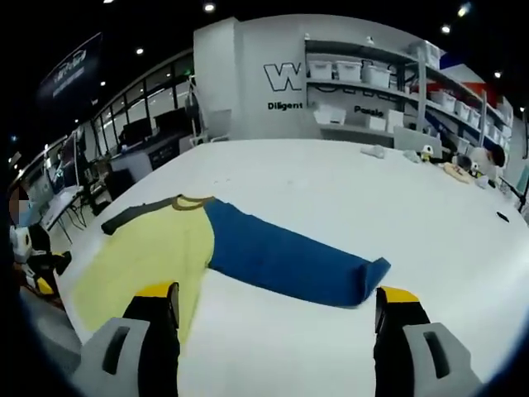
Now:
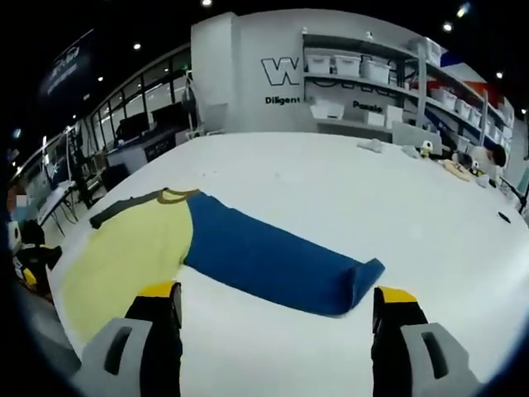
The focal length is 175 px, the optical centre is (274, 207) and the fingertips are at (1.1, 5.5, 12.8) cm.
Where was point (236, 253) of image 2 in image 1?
[259, 256]
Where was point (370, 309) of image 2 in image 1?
[373, 309]
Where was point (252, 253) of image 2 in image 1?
[273, 255]
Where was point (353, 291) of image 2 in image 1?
[365, 285]
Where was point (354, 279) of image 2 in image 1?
[365, 275]
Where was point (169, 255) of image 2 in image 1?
[194, 260]
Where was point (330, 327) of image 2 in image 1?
[342, 319]
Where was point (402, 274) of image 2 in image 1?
[406, 272]
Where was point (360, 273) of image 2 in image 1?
[370, 270]
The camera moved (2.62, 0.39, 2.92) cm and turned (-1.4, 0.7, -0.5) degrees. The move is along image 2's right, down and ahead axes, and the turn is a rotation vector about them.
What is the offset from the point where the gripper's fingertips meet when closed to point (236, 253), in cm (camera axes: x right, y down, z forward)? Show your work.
Match in image 1: (259, 256)
Lens distortion: small
Without the rotation = (259, 256) rotated by (1.4, -0.7, 0.5) degrees = (257, 251)
Disparity in x = 257 − 236 = 21 px
Pixels from centre = 257 − 274 = -17 px
Depth = (focal length × move right − pixels from centre × move ahead) / disparity = (175 × 2.62 − (-17) × 2.92) / 21 = (458.5 − (-49.64)) / 21 = 508.14 / 21 = 24.2 cm
Right of the camera ≈ -5.4 cm
Down from the camera ≈ 6.7 cm
Offset = (right, down, depth) − fingertips = (-5.4, 6.7, 24.2) − (1.1, 5.5, 12.8) = (-6.5, 1.2, 11.4) cm
Between the fingers? no
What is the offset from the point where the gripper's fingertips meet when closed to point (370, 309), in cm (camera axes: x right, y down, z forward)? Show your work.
Match in image 1: (373, 309)
Lens distortion: too large to triangulate
Depth by eye ≈ 16.4 cm
Right of the camera ≈ 11.9 cm
Down from the camera ≈ 12.6 cm
Offset = (right, down, depth) − fingertips = (11.9, 12.6, 16.4) − (1.1, 5.5, 12.8) = (10.8, 7.1, 3.6) cm
Between the fingers? no
